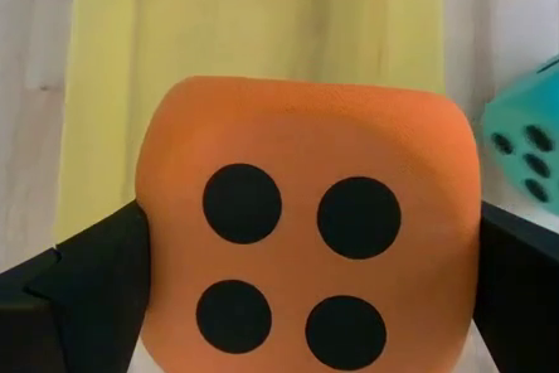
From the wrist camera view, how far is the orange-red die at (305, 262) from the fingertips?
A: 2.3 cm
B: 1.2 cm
A
